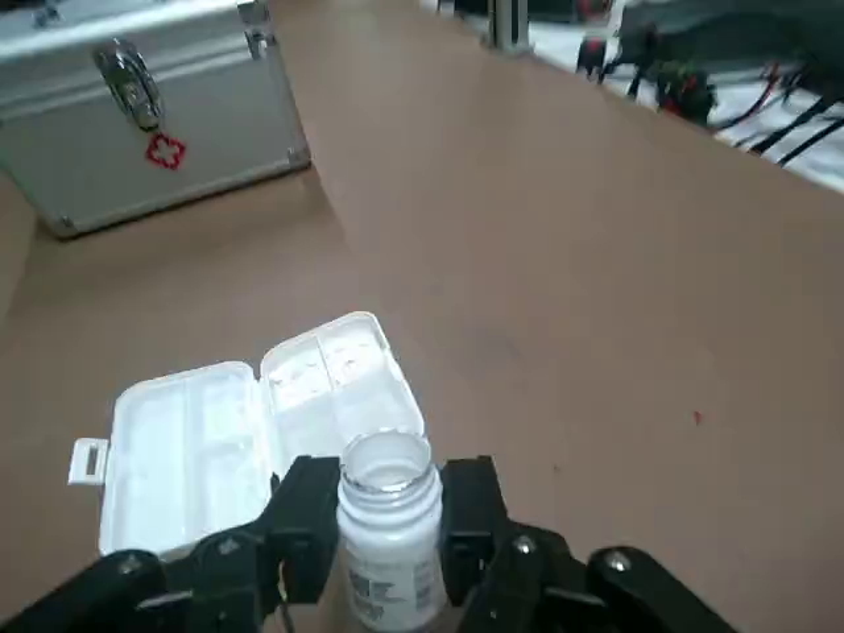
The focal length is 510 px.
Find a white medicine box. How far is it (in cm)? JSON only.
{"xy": [194, 449], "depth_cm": 26.6}
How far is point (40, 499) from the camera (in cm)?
27.2
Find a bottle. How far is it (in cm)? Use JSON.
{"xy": [391, 487], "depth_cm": 11.8}
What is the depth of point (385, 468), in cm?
12.6
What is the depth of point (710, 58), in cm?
55.7
